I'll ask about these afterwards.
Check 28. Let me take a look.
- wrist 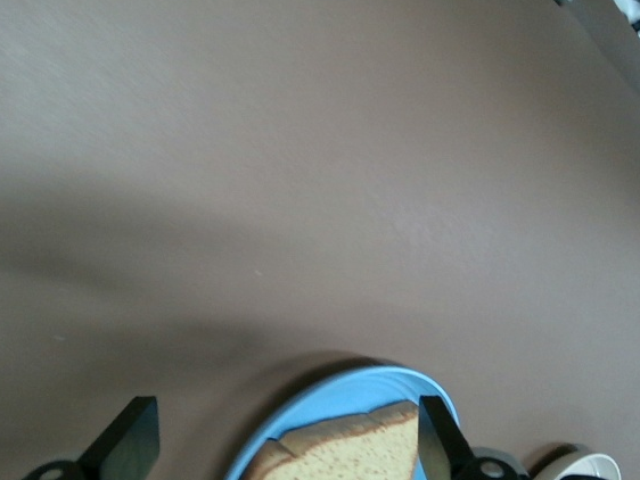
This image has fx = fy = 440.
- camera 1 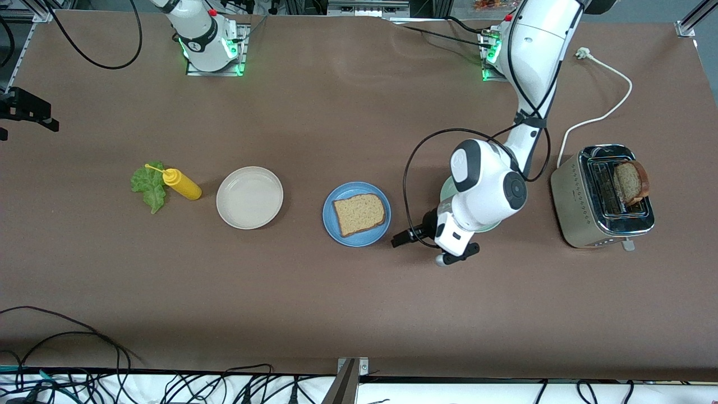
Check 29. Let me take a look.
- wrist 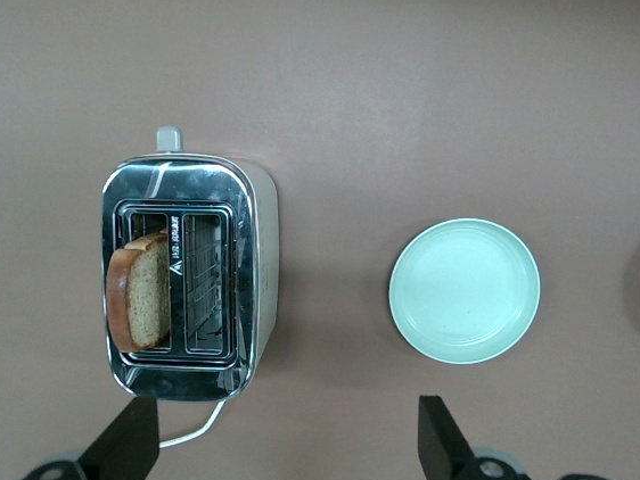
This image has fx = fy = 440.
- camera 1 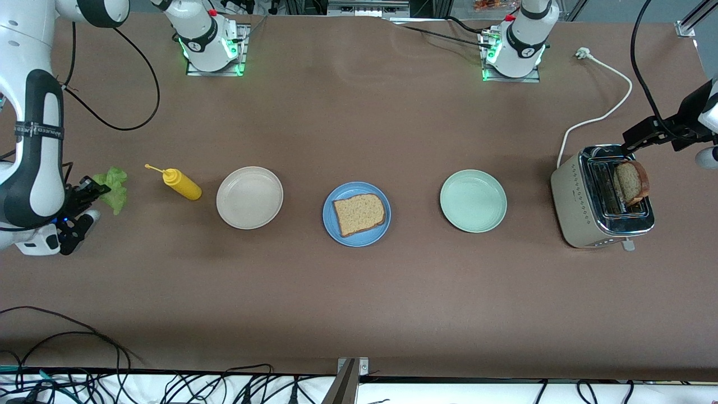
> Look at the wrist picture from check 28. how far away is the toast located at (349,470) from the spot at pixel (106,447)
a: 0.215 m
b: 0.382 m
a
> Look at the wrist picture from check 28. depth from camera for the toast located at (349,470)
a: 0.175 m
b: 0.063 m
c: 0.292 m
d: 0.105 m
c
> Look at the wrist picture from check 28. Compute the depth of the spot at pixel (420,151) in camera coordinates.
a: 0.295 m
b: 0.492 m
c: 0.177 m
a
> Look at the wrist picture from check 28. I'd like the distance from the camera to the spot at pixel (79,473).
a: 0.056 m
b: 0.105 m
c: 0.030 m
b
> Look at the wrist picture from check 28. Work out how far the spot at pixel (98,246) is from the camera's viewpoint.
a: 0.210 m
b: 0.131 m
a
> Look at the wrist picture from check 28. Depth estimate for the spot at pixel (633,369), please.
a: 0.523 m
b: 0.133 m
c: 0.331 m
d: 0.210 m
a
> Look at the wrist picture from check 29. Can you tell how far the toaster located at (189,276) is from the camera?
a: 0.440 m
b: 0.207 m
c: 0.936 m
a
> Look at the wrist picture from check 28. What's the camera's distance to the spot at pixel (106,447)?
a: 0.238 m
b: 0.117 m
b
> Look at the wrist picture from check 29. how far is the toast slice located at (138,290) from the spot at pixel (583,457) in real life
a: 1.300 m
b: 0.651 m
b
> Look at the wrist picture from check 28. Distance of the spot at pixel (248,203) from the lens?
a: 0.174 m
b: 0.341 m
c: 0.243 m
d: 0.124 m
c
